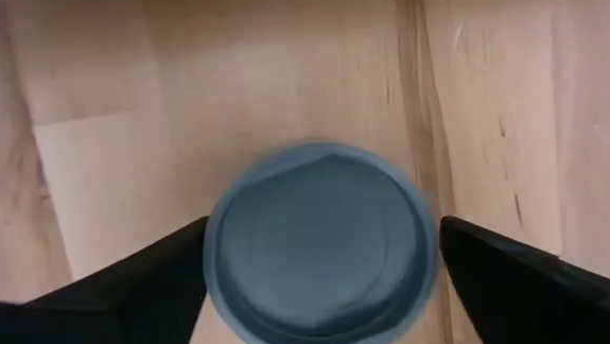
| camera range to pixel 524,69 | 12 cm |
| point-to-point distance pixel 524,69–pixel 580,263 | 8 cm |
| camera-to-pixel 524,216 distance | 13 cm |
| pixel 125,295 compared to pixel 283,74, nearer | Pixel 125,295 |
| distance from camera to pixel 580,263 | 13 cm |
